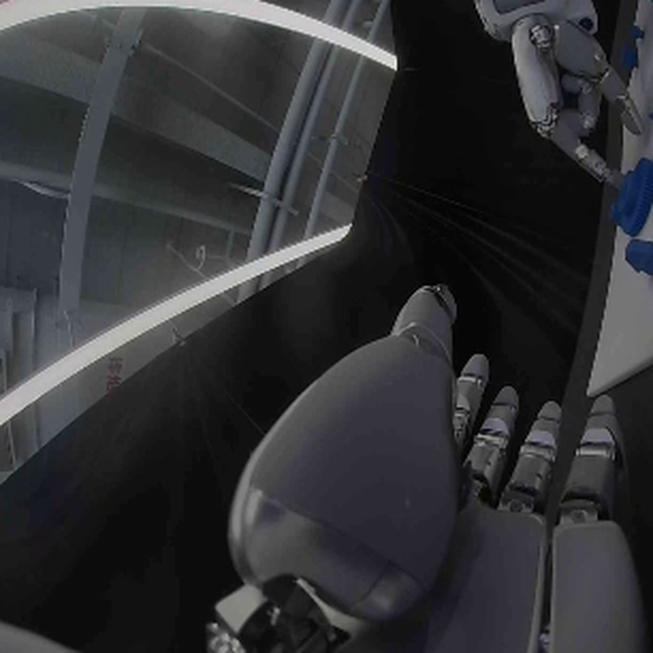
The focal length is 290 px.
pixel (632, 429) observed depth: 8.7 centimetres
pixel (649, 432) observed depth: 7.2 centimetres
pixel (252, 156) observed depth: 241.1 centimetres
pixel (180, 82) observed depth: 188.8 centimetres
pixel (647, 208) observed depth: 10.6 centimetres
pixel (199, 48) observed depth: 189.9 centimetres
